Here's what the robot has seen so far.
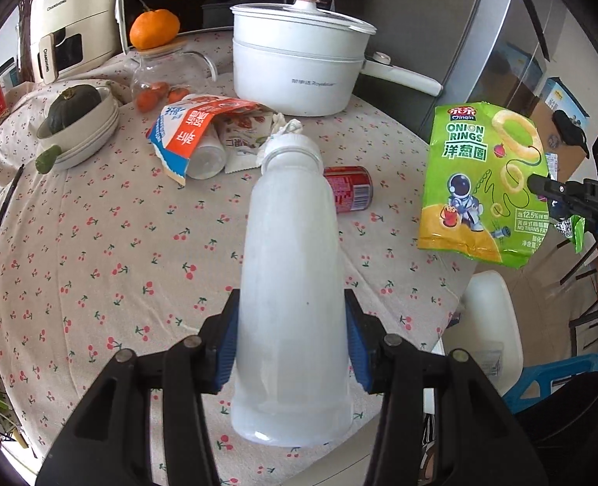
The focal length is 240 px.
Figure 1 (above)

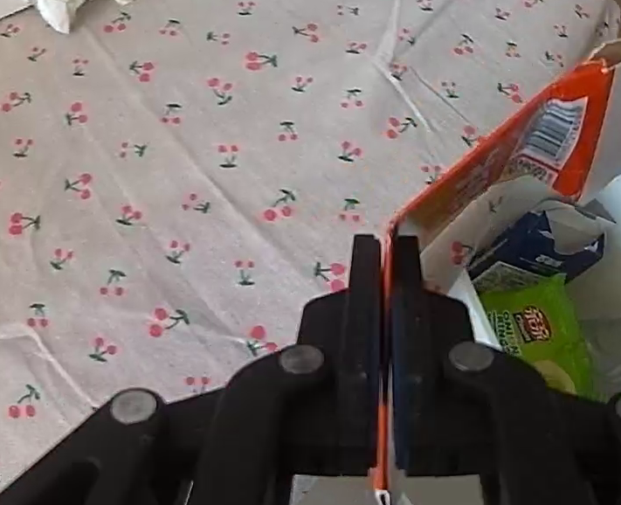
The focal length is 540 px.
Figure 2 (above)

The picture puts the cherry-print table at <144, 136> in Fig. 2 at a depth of 25.9 cm.
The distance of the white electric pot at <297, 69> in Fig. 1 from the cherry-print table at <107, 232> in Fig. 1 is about 31.4 cm.
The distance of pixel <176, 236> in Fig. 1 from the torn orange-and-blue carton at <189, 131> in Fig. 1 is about 11.5 cm.
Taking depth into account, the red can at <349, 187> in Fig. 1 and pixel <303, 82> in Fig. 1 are 18.4 cm apart.
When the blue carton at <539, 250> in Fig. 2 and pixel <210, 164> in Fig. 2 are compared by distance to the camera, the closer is pixel <210, 164> in Fig. 2.
